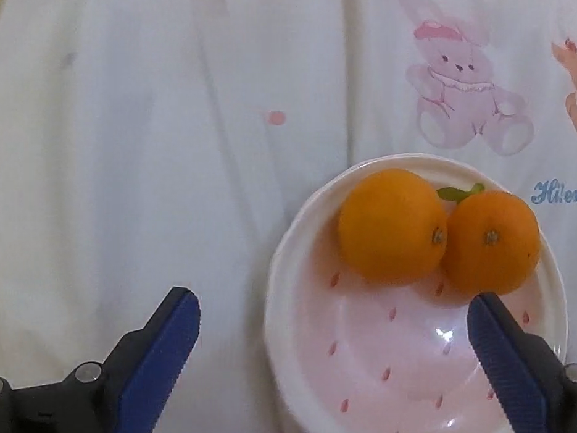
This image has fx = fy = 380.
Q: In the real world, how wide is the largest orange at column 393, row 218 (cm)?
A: 5.6
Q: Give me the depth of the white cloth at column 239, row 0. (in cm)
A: 24.8
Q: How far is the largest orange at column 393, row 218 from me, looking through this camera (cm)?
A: 18.2
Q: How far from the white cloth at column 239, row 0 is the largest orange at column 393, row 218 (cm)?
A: 19.2
